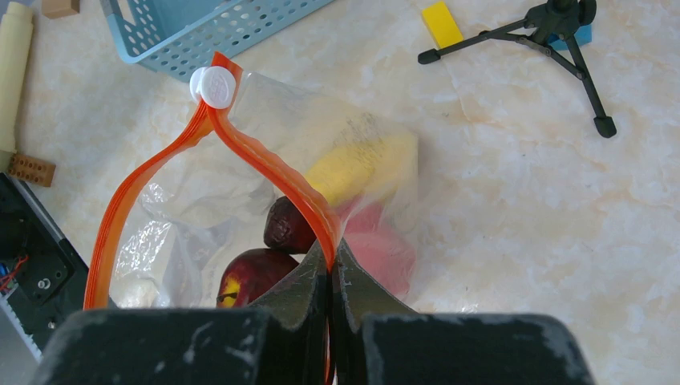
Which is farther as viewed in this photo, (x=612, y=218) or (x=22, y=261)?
(x=22, y=261)

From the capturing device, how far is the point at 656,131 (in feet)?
1.06

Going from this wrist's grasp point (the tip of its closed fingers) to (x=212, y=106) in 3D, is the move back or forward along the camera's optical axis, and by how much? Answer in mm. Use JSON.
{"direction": "back", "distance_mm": 22}

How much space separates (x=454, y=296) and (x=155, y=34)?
1.487 ft

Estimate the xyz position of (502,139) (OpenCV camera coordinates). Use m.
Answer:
(0.165, -0.057, 0.352)

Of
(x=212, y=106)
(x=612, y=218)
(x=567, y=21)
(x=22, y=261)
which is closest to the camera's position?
(x=212, y=106)

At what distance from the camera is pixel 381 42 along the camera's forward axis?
386 mm

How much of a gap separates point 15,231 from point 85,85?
8.27 inches

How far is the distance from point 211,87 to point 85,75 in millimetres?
472

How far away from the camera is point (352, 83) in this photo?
0.39 m

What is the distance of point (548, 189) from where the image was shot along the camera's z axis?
339mm

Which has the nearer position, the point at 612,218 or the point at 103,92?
the point at 612,218

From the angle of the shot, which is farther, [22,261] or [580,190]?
[22,261]

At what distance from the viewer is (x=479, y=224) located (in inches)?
13.81

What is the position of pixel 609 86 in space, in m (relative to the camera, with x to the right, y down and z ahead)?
(0.263, -0.106, 0.335)

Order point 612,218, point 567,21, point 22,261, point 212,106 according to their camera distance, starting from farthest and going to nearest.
point 22,261, point 612,218, point 567,21, point 212,106

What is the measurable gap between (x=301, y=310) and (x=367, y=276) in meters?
0.03

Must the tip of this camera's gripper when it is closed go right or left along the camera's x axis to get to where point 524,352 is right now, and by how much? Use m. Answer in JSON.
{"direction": "right", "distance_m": 0.021}

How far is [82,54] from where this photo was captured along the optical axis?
473 mm

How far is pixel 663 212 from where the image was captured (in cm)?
31.8

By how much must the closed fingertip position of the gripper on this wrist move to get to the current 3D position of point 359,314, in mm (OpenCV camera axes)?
(8, 4, -77)

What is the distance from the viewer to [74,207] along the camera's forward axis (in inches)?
17.99

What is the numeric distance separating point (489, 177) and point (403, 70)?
0.15 meters

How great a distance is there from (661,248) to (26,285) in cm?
72.3

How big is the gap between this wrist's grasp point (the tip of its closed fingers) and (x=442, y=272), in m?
0.24

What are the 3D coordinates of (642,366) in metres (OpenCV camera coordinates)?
(0.276, 0.157, 0.313)

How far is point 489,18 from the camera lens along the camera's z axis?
0.36m
